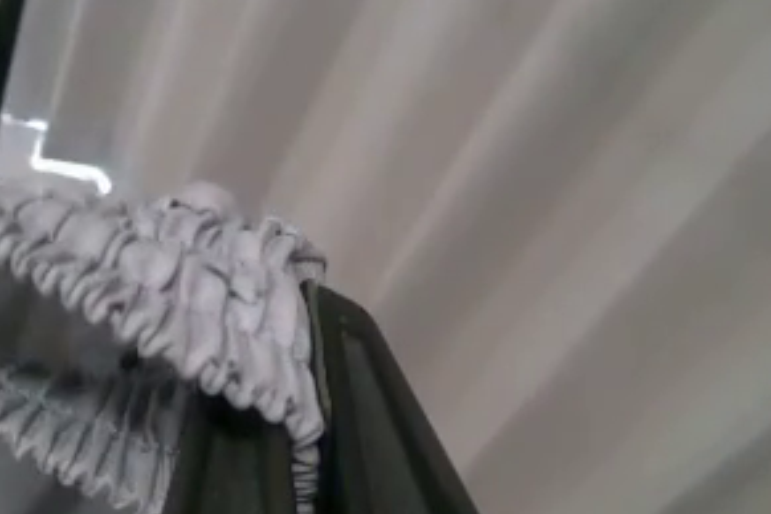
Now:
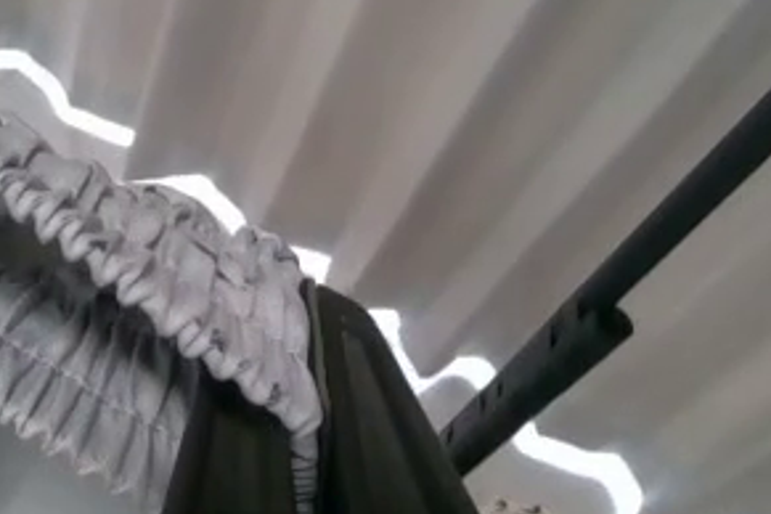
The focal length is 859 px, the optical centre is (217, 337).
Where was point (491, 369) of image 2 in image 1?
out of view
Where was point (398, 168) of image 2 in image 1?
out of view
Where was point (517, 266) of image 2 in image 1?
out of view
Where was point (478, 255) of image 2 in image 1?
out of view
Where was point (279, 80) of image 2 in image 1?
[452, 409]
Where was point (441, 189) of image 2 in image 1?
out of view
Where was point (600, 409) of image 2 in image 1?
out of view
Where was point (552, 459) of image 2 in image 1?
out of view
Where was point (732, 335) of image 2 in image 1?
out of view
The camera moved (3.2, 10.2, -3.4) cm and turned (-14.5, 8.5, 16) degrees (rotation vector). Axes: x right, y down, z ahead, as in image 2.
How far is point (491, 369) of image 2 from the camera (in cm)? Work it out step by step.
In image 1: out of view, so can't triangulate
Depth ≈ 136.1 cm
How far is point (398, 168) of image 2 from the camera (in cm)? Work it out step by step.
In image 1: out of view, so can't triangulate
Depth ≈ 121.8 cm
